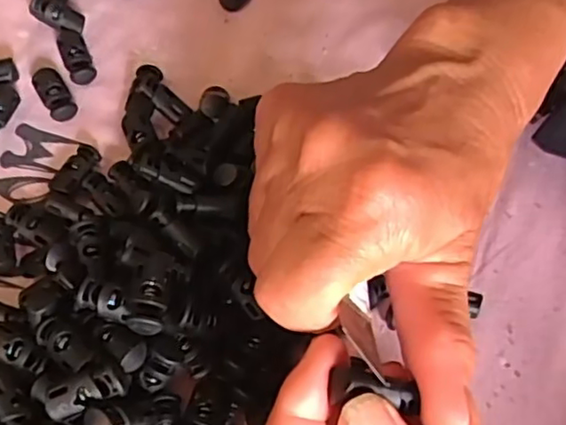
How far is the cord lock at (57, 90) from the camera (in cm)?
30.3
